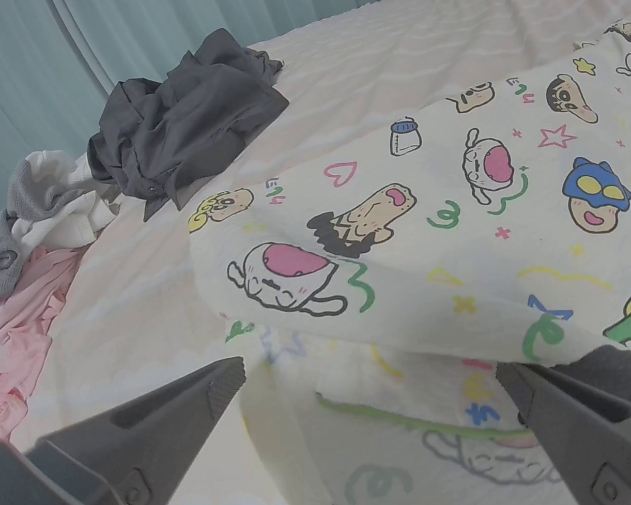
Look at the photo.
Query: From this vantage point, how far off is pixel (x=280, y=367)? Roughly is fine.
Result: approx. 4 inches
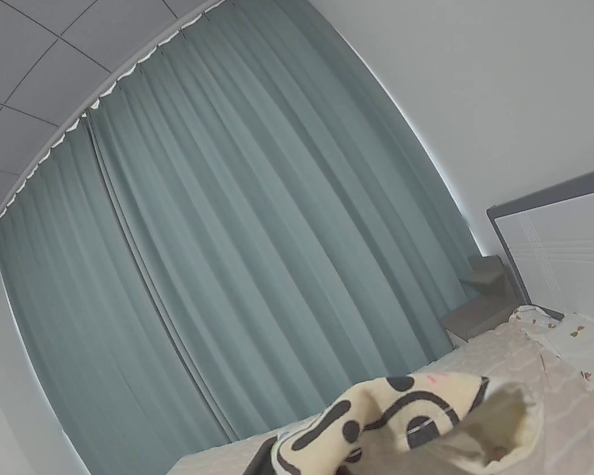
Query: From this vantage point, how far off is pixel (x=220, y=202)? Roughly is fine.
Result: approx. 66 inches
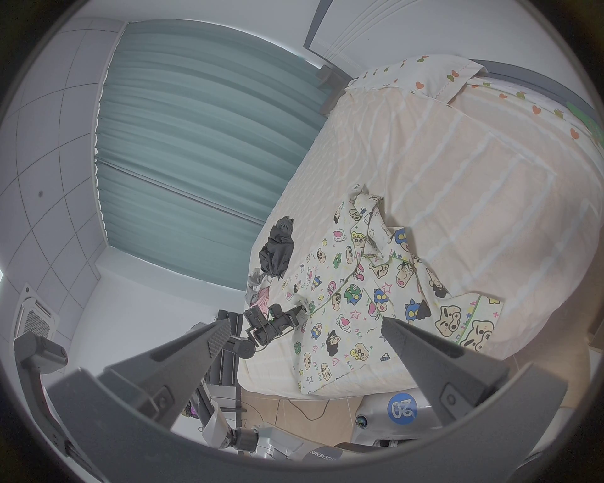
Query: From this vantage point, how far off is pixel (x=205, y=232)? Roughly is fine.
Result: approx. 78 inches
